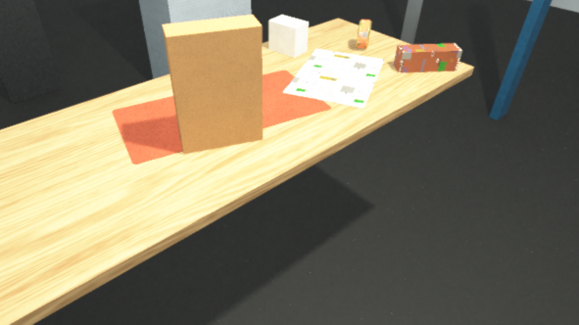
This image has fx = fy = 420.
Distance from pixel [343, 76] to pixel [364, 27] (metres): 0.207
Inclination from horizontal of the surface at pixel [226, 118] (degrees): 90
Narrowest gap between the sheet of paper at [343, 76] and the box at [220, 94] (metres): 0.169
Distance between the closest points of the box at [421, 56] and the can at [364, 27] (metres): 0.107
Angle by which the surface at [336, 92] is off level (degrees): 0
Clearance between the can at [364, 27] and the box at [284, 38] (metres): 0.149
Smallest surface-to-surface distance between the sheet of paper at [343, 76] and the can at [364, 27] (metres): 0.037
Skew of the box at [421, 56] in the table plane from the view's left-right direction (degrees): 6
